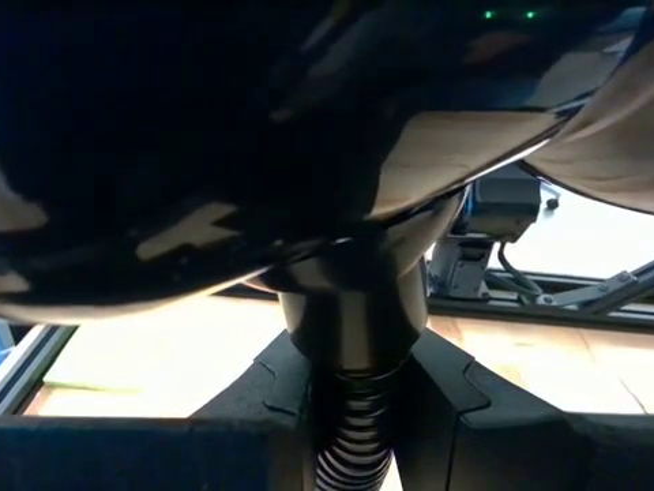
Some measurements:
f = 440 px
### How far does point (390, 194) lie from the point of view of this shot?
Estimated at 61 mm.

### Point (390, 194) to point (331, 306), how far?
Around 21 mm.

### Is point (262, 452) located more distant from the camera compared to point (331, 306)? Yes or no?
No.

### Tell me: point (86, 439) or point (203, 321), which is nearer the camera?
Point (86, 439) is the nearer one.

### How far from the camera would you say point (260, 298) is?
452 mm.

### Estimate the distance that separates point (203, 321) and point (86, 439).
It comes to 397 mm.

